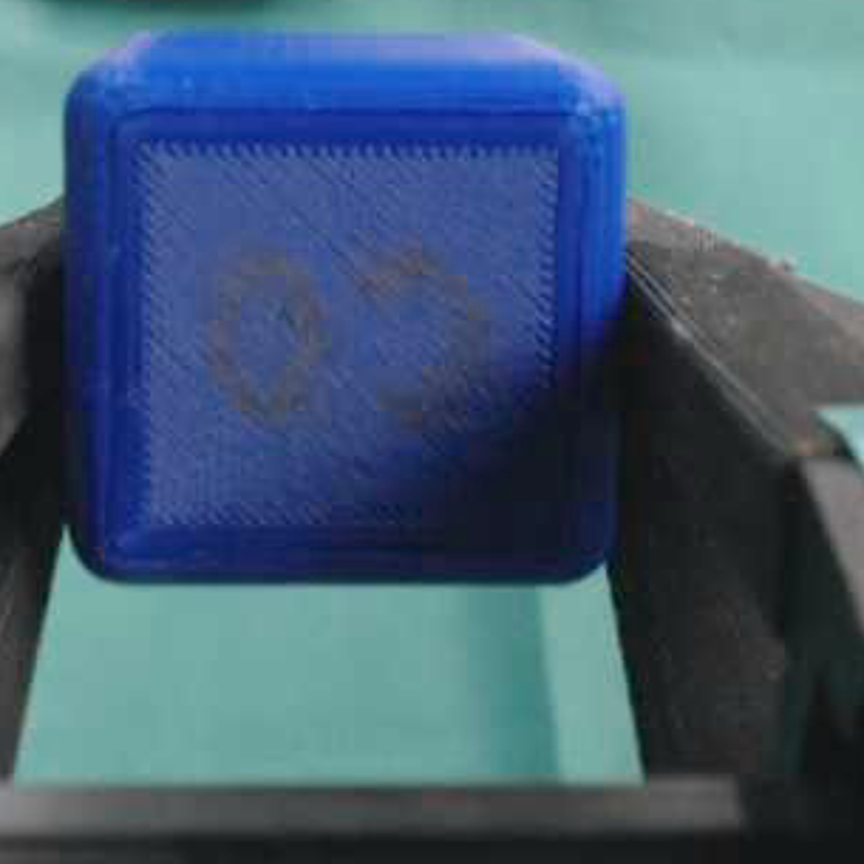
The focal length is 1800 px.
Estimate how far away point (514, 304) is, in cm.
13.7
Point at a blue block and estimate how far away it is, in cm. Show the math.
Location: (347, 242)
Opposite edges: (69, 307), (616, 307)
Size in pixels = 616 - 69 = 547 px
Physical size: about 4.2 cm
Depth = focal length * physical size / size in pixels = 1800 * 4.2 / 547 = 13.8 cm
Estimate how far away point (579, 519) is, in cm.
14.0
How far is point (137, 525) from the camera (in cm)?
14.0
